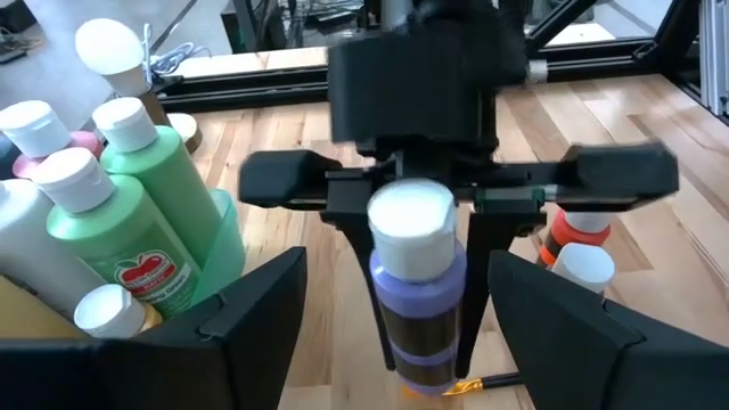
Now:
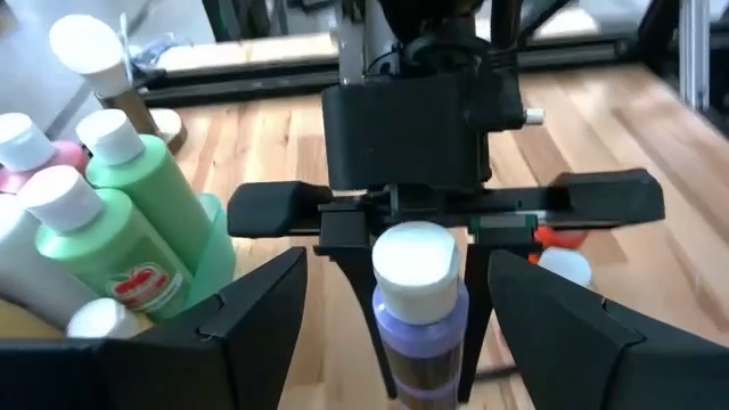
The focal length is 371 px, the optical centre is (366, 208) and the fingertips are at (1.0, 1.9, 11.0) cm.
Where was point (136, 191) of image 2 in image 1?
[148, 178]
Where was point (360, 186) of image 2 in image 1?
[364, 144]
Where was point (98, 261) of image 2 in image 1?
[107, 244]
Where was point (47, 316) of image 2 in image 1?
[54, 302]
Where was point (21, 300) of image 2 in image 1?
[28, 284]
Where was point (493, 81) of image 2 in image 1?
[493, 30]
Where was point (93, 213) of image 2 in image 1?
[105, 196]
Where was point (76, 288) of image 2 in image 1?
[84, 273]
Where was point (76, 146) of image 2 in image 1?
[93, 136]
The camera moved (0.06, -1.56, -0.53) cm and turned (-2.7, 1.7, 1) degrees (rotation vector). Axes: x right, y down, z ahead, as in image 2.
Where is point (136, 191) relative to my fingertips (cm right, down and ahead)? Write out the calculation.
Match in image 1: (148, 178)
Lens distortion: small
Without the rotation = (148, 178) rotated by (2.7, -1.7, -1) degrees = (131, 164)
Shift in y = 164 - 191 = -27 px
Pixels from centre = 164 - 208 = -44 px
Depth = (focal length * move down - pixels from centre * move ahead) / shift = (371 * (-1.56) - (-44) * (-0.53)) / (-27) = (-578.76 - 23.32) / (-27) = -602.08 / (-27) = 22.3 cm
Right of the camera ~ -14.0 cm
Down from the camera ~ -1.0 cm
Offset = (right, down, depth) - fingertips = (-14.0, -1.0, 22.3) - (1.0, 1.9, 11.0) = (-15.0, -2.9, 11.3) cm
If I closed now, would that point be between the fingertips? no
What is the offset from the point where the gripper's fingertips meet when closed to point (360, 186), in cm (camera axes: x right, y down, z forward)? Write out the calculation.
Match in image 1: (364, 144)
Lens distortion: small
Without the rotation = (364, 144) rotated by (2.7, -1.7, -1) degrees = (352, 126)
Shift in y = 126 - 186 = -60 px
Pixels from centre = 126 - 208 = -82 px
Depth = (focal length * move down - pixels from centre * move ahead) / shift = (371 * (-1.56) - (-82) * (-0.53)) / (-60) = (-578.76 - 43.46) / (-60) = -622.22 / (-60) = 10.4 cm
Right of the camera = (x - centre x) * depth / focal length = (360 - 366) * 10.4 / 371 = -0.2 cm
Down from the camera = (y - centre y) * depth / focal length = (186 - 208) * 10.4 / 371 = -0.6 cm
Offset = (right, down, depth) - fingertips = (-0.2, -0.6, 10.4) - (1.0, 1.9, 11.0) = (-1.2, -2.5, -0.6) cm
If I closed now, would that point be between the fingertips? no
